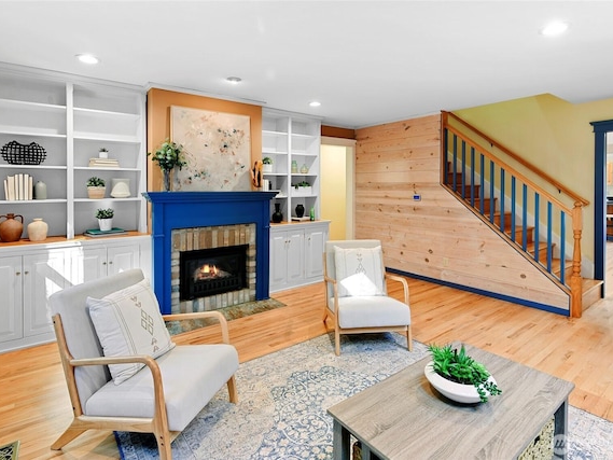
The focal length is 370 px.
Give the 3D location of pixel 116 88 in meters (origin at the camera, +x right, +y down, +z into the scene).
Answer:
(-2.00, -1.49, 3.95)

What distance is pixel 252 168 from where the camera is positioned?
4.78 metres

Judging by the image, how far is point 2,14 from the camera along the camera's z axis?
2.42 meters

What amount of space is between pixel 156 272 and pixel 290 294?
1.78 m

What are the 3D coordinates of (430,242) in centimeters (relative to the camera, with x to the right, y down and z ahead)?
(185, 19, 560)

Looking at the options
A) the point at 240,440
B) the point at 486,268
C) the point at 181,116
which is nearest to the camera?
the point at 240,440

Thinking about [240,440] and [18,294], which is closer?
[240,440]

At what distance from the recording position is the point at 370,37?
9.15ft

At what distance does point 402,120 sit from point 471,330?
11.4 feet

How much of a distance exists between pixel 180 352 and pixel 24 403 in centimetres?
120

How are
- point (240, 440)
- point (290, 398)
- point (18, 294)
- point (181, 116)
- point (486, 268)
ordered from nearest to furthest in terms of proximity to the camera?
point (240, 440), point (290, 398), point (18, 294), point (181, 116), point (486, 268)

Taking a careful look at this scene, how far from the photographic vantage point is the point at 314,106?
501 centimetres

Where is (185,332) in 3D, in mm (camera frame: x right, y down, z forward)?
(-1191, 1010, 3692)

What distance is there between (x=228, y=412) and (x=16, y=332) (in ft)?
7.46

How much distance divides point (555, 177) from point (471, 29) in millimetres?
3467

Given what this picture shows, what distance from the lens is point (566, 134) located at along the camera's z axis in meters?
5.03

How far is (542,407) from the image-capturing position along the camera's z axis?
173 centimetres

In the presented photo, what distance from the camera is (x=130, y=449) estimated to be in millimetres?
2015

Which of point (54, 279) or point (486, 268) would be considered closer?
point (54, 279)

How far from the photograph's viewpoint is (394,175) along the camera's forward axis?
19.9 ft

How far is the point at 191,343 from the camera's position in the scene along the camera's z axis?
3447 mm

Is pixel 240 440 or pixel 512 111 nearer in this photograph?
pixel 240 440

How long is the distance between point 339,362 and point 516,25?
2775mm
